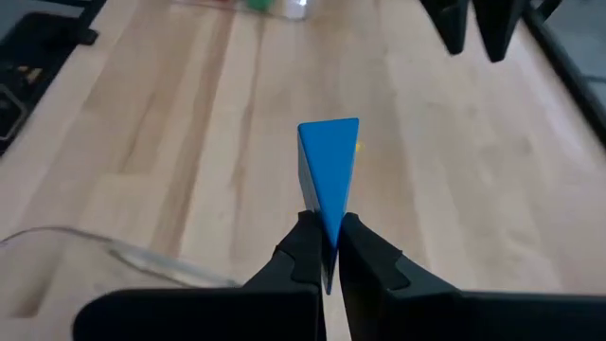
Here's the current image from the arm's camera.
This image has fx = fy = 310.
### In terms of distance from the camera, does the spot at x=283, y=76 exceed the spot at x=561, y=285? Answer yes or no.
yes

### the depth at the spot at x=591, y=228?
35.0 cm

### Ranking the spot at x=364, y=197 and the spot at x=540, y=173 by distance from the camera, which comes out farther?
the spot at x=540, y=173

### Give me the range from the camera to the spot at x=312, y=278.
6.2 cm

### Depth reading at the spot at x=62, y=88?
35.5 cm

